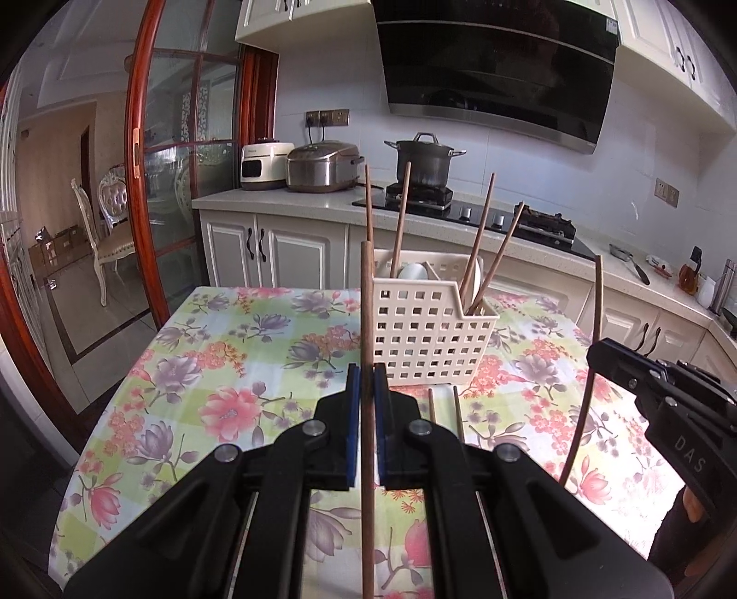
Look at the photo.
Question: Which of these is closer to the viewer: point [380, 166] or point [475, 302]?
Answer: Going with point [475, 302].

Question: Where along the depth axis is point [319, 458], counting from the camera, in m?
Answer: It's roughly 0.071m from the lens.

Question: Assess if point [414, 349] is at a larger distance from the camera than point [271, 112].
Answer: No

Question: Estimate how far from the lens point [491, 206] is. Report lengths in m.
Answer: The camera is 1.132m from point [491, 206].

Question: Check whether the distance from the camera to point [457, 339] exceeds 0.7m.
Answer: No

